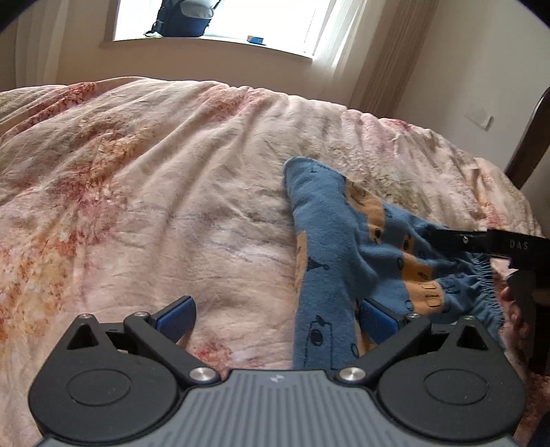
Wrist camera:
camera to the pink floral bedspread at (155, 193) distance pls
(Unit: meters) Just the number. 0.183
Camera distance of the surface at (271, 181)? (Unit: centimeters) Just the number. 23.0
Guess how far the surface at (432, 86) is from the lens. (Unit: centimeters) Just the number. 111.1
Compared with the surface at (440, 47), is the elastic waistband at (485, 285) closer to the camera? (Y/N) Y
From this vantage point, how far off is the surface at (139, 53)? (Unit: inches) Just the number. 40.0
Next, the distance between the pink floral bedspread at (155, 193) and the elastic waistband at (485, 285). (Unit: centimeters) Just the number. 30.2
